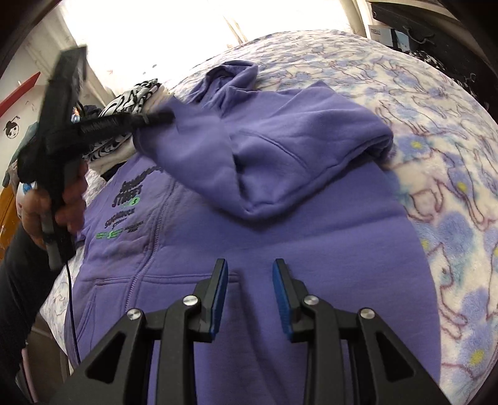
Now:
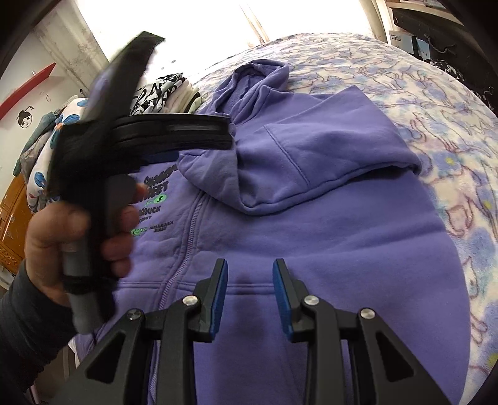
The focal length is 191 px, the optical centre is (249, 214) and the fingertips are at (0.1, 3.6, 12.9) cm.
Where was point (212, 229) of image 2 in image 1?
[173, 226]
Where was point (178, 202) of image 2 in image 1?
[149, 203]
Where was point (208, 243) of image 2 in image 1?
[170, 238]
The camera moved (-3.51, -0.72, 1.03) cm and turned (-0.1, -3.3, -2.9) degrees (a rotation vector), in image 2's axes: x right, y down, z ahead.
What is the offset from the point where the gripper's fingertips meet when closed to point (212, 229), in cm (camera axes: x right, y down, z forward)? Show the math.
Match in image 1: (173, 226)
Lens distortion: too large to triangulate
Estimated depth ≈ 20.2 cm
Right of the camera = (x - centre x) × depth / focal length = (212 - 249) × 20.2 / 191 = -3.9 cm
Down from the camera = (y - centre y) × depth / focal length = (229 - 214) × 20.2 / 191 = 1.6 cm
Offset = (right, down, depth) - fingertips = (-3.9, 1.6, 20.2) - (0.1, 3.6, 12.9) = (-4.0, -2.0, 7.3) cm
Between the fingers? no
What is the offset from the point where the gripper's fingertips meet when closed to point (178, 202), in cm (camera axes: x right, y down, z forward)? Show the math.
Match in image 1: (149, 203)
Lens distortion: too large to triangulate
Estimated depth ≈ 26.5 cm
Right of the camera ≈ -10.5 cm
Down from the camera ≈ -1.8 cm
Offset = (right, down, depth) - fingertips = (-10.5, -1.8, 26.5) - (0.1, 3.6, 12.9) = (-10.6, -5.4, 13.6) cm
Between the fingers? no
